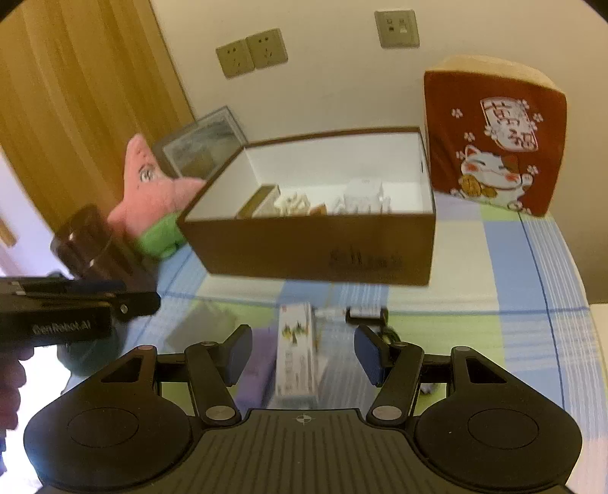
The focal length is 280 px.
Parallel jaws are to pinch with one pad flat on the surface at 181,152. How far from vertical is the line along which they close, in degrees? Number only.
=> 73
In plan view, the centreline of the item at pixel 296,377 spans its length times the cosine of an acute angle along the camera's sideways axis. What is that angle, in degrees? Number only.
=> 88
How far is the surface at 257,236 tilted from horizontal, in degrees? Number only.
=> 88
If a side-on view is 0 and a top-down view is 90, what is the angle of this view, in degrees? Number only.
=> 41
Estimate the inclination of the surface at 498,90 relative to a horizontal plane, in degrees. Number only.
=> 90
